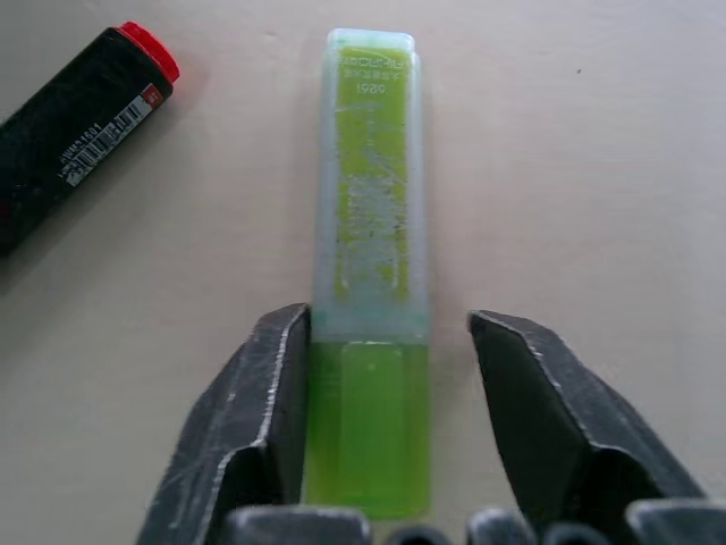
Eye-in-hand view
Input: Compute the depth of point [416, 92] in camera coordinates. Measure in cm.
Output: The depth is 10.8 cm.
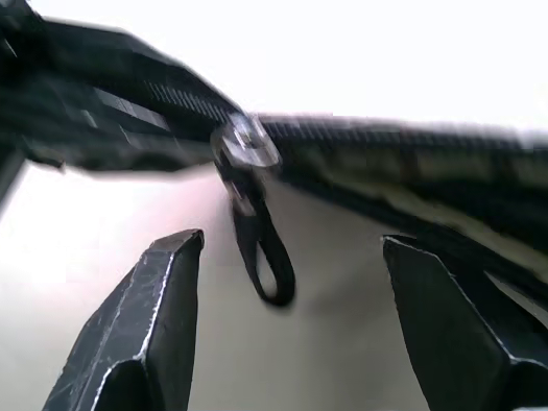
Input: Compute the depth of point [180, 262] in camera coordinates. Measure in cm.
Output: The depth is 8.0 cm.
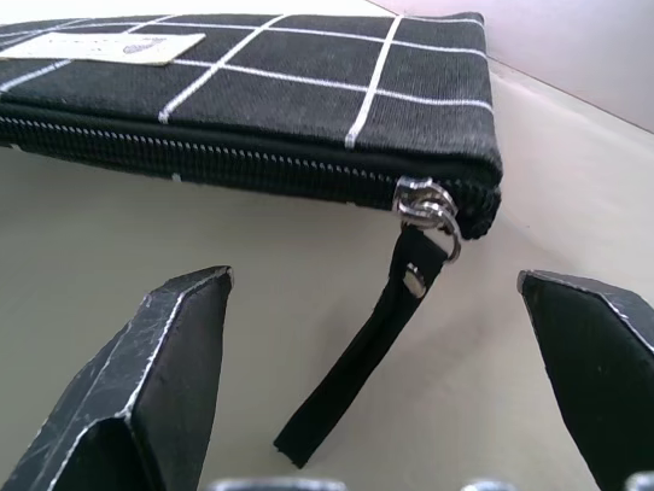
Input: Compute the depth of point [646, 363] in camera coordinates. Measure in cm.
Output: The depth is 6.3 cm.
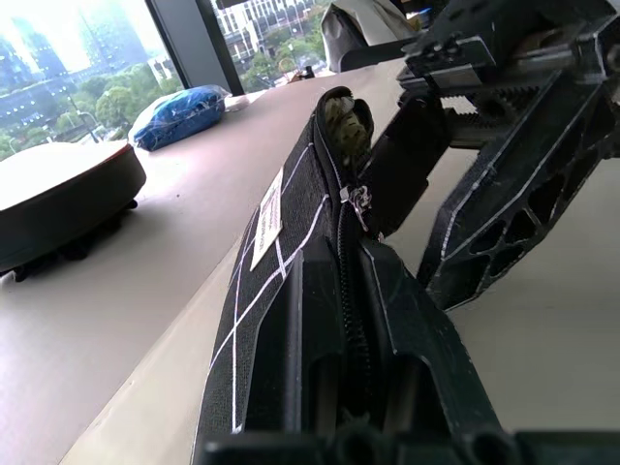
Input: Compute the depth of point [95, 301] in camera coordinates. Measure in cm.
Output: The depth is 28.2 cm.
